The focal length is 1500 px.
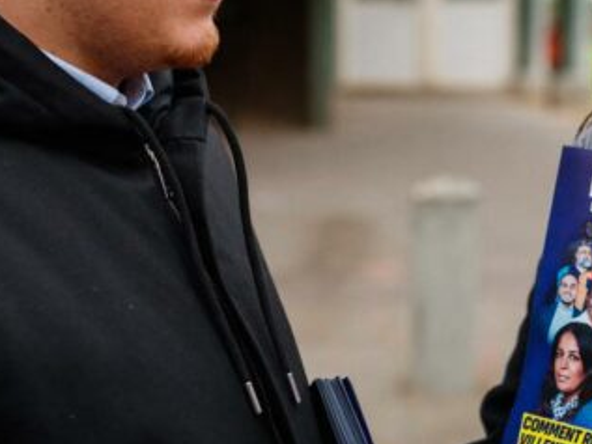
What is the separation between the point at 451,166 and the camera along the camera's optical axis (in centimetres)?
1366

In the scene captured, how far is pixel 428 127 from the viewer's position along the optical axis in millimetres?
17802

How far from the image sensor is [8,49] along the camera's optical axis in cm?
151

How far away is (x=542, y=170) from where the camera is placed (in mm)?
13267

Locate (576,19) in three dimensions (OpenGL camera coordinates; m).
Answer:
(3.83, 2.77, -20.14)

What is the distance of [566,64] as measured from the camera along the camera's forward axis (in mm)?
20712

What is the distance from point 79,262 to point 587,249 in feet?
1.80

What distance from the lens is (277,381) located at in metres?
1.64

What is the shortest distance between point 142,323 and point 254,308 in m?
0.24

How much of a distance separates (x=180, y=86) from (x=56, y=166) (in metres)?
0.34

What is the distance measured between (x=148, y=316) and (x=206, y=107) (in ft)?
1.35

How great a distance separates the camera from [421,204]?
613 centimetres

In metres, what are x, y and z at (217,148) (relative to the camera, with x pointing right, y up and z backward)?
(-0.10, 0.10, -1.98)

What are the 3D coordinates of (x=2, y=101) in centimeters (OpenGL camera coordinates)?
(-29, 12, -151)

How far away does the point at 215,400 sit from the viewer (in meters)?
1.55

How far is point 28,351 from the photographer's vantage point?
142cm
